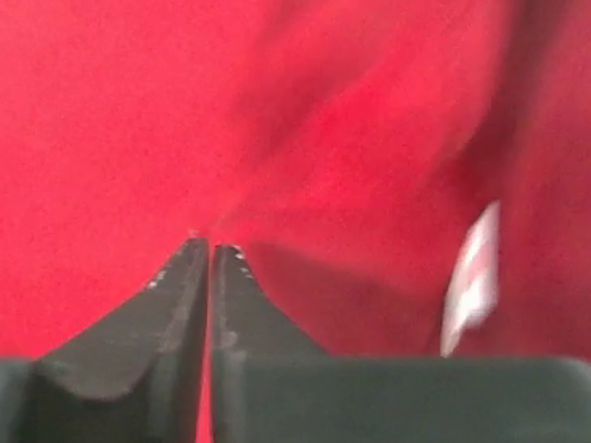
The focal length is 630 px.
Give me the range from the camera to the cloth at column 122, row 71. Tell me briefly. I'd estimate 7.2 inches.
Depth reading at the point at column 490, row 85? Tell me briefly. Depth: 5.7 inches.
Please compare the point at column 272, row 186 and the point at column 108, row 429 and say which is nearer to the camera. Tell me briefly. The closer one is the point at column 108, row 429.
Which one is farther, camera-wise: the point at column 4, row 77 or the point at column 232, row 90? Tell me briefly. The point at column 4, row 77 sits farther back.
